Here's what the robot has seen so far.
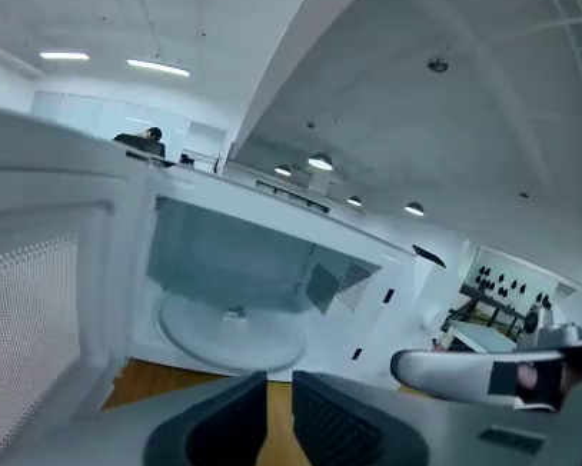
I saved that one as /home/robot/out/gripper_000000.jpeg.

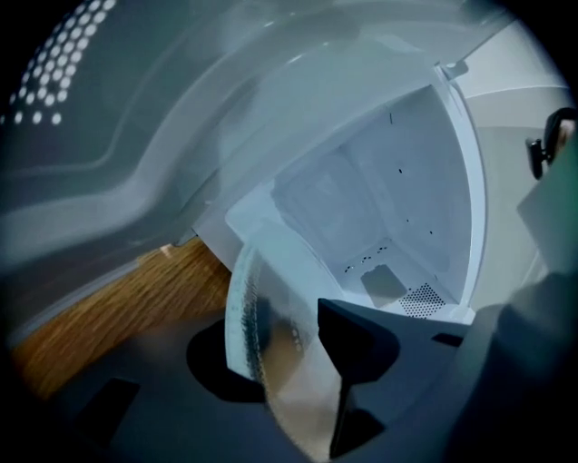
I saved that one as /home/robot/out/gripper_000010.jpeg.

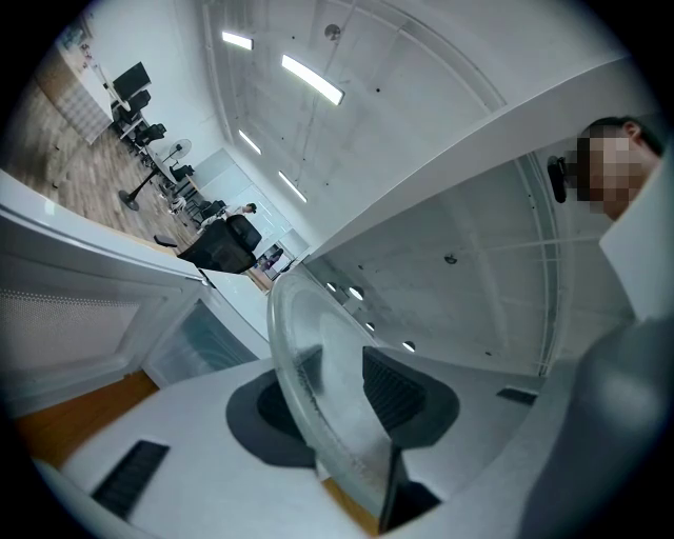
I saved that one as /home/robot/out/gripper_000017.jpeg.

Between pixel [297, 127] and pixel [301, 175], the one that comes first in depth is pixel [297, 127].
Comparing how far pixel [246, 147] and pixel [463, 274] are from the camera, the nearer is pixel [463, 274].
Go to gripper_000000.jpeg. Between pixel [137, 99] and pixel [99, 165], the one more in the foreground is pixel [99, 165].
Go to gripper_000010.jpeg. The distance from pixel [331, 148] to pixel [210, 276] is twenty-nine centimetres.
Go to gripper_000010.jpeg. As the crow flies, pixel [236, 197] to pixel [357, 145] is twenty-five centimetres.
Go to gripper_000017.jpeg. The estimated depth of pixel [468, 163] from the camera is sixty-three centimetres.
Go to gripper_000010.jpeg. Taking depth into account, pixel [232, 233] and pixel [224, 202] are two centimetres apart.
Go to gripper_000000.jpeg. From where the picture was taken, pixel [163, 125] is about three hundred seventy-eight centimetres away.
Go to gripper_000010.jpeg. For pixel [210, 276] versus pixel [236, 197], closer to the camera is pixel [236, 197].
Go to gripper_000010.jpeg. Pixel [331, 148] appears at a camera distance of twenty-five centimetres.
